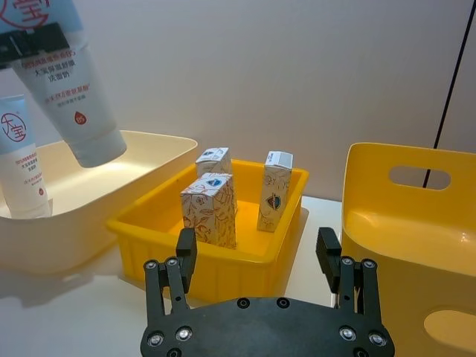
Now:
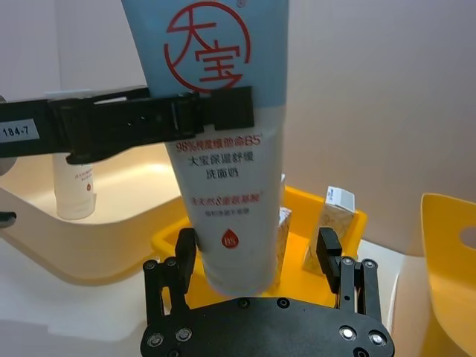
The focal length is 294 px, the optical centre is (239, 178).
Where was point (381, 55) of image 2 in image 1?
[298, 26]
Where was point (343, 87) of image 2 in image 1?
[270, 60]
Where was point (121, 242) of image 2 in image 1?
[79, 231]
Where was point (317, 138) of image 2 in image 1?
[256, 112]
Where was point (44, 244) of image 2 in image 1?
[2, 248]
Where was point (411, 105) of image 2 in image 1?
[331, 68]
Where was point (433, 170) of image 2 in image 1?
[359, 123]
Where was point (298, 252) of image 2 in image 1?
[253, 217]
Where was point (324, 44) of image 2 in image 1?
[246, 23]
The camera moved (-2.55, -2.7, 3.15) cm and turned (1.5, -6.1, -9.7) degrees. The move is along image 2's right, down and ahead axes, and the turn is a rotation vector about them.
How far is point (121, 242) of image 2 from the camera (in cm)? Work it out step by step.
Match in image 1: (79, 231)
Lens distortion: small
Corrected for the turn = (79, 231) rotated by (-1.5, 6.1, 9.7) degrees = (110, 212)
Parallax in y = 212 - 242 = -30 px
Pixels from centre = 212 - 178 = 34 px
Depth = (focal length × move down - pixels from centre × move ahead) / parallax = (294 × (-2.7) - 34 × 3.15) / (-30) = (-793.8 - 107.1) / (-30) = -900.9 / (-30) = 30.0 cm
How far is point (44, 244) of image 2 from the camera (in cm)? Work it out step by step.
Match in image 1: (2, 248)
Lens distortion: small
Corrected for the turn = (2, 248) rotated by (-1.5, 6.1, 9.7) degrees = (41, 215)
Parallax in y = 215 - 244 = -29 px
Pixels from centre = 215 - 178 = 37 px
Depth = (focal length × move down - pixels from centre × move ahead) / parallax = (294 × (-2.7) - 37 × 3.15) / (-29) = (-793.8 - 116.55) / (-29) = -910.35 / (-29) = 31.4 cm
